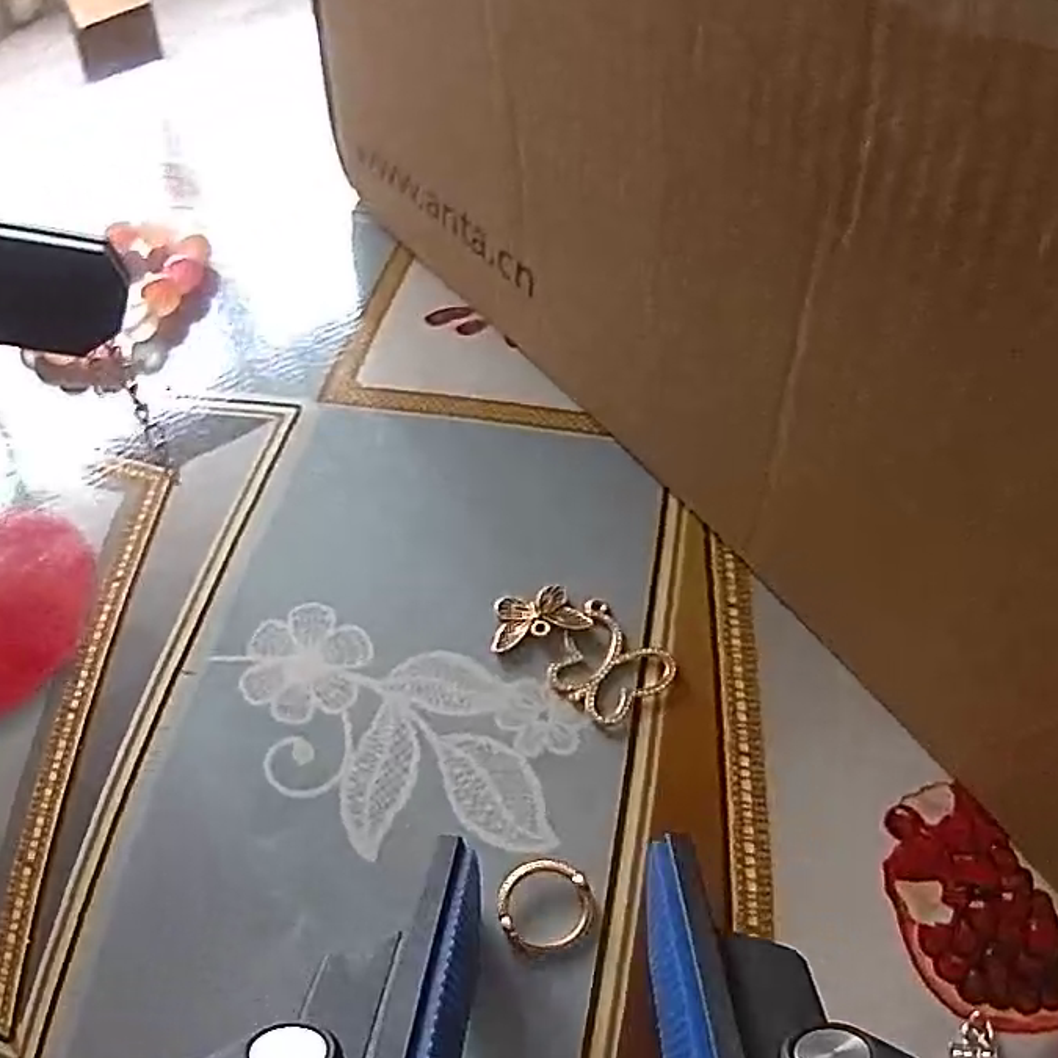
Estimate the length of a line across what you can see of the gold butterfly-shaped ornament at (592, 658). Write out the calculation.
Actual span ≈ 3.0 cm
Edges: (505, 597), (659, 706)
Span in the image = √((659 - 505)² + (706 - 597)²) = 189 px
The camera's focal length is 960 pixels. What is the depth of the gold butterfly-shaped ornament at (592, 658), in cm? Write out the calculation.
Depth = focal length × actual span / span in the image = 960 × 3.0 / 189 = 15.2 cm
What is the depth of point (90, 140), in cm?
25.2
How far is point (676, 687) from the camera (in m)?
0.146
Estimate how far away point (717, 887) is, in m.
0.129
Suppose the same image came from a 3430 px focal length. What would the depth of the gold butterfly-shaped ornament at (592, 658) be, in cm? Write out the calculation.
Depth = focal length × actual span / span in the image = 3430 × 3.0 / 189 = 54.4 cm
